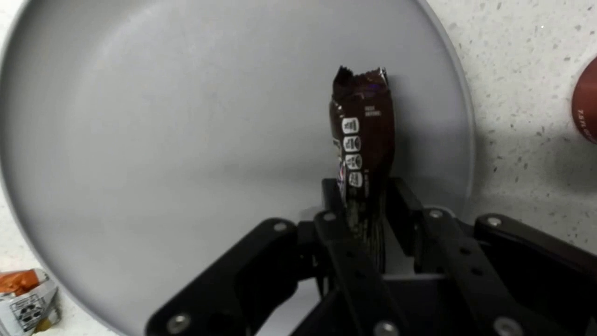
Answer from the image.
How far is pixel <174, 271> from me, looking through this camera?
That's 8.7 in.
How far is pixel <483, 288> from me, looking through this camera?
That's 3.3 in.
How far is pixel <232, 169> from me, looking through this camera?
That's 7.9 in.
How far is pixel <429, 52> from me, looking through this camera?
That's 7.0 in.
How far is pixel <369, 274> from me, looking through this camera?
That's 3.6 in.
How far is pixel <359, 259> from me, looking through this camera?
That's 3.8 in.
